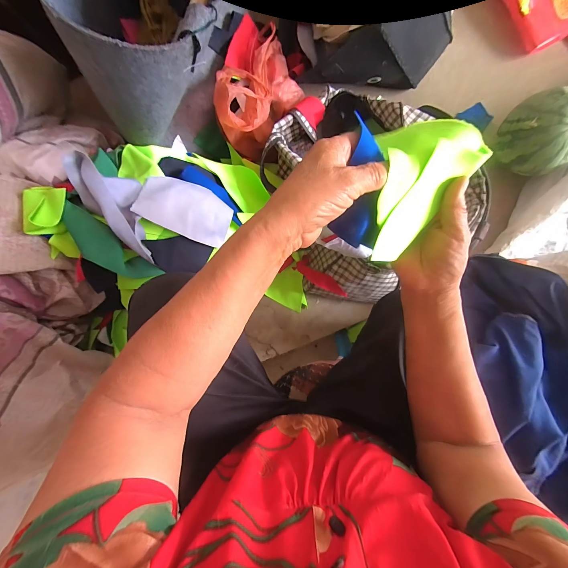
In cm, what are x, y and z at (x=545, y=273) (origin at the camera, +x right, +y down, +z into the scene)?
(50.9, -2.1, 50.4)

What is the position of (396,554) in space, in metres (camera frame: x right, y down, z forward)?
(0.076, 0.184, 0.176)

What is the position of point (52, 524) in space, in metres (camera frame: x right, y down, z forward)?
(-0.129, 0.133, 0.144)

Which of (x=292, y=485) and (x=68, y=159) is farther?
(x=68, y=159)

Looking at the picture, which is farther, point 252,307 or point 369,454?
point 369,454

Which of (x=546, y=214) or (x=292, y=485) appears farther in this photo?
(x=546, y=214)

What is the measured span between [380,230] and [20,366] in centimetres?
54.0

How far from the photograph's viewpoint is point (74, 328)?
492 millimetres

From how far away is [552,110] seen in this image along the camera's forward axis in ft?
1.75

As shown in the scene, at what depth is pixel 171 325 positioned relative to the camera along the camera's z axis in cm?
20.3

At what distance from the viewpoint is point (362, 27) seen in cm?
50.9

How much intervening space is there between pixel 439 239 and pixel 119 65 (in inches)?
17.57

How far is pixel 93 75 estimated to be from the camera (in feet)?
1.23

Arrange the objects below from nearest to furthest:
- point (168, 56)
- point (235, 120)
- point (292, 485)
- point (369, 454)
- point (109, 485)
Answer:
point (109, 485)
point (292, 485)
point (369, 454)
point (168, 56)
point (235, 120)

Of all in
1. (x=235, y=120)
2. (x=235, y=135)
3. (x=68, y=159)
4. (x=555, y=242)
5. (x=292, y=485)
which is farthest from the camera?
(x=555, y=242)

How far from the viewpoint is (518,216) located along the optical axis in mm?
636

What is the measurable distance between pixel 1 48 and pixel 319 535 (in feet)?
2.56

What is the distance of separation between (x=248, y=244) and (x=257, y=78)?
1.756 ft

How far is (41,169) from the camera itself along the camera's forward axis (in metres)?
0.50

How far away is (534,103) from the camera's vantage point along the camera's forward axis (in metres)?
0.56

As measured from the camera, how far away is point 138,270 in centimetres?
46.3

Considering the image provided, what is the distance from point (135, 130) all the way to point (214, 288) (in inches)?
17.31

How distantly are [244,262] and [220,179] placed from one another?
0.42m
